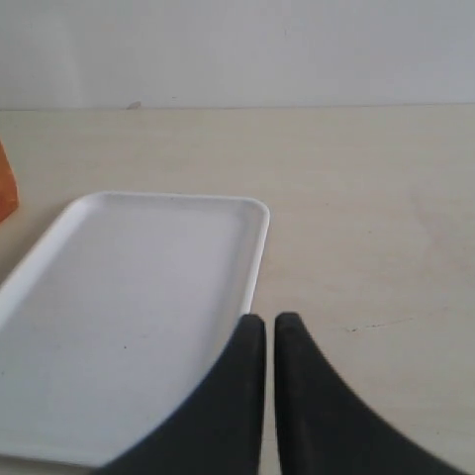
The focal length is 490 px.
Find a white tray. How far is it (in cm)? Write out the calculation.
Position in the image: (115, 316)
Opposite edges: (0, 453), (213, 197)
Span in the image = sqrt((213 - 0)^2 + (453 - 197)^2) = 333 px
Physical span ≈ 27.3 cm
Distance = focal length * physical span / span in the image = 490 * 27.3 / 333 = 40.2 cm
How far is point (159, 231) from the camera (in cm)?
46.0
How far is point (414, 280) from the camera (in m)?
0.394
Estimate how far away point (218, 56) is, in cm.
64.9
